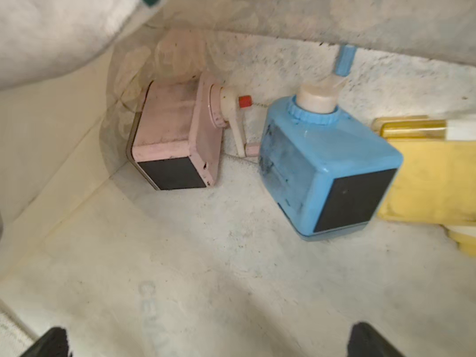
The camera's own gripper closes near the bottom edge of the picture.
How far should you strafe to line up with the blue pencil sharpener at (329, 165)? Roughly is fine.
Right 67 mm.

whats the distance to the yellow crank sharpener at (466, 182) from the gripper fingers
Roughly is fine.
176 mm.

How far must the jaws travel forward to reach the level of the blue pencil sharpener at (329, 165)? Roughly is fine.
84 mm.

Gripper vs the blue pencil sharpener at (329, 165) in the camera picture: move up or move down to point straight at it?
Up.

